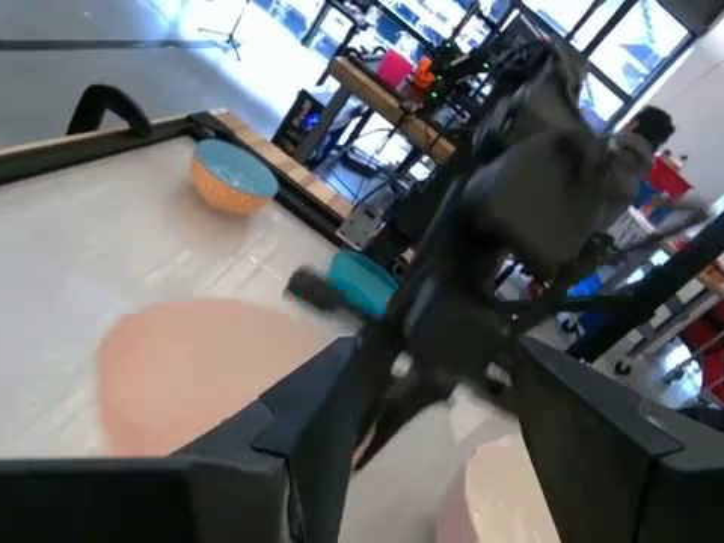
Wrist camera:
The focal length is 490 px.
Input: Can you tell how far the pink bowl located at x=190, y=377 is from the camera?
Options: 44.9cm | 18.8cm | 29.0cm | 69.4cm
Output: 44.9cm
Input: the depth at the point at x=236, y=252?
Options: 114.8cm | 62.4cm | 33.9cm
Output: 62.4cm
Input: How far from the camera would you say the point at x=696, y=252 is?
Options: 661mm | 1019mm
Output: 661mm
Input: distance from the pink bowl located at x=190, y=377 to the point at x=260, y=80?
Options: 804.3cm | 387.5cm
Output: 387.5cm
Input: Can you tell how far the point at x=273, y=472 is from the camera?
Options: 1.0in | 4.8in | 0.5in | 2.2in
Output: 2.2in
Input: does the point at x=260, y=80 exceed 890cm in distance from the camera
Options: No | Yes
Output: No
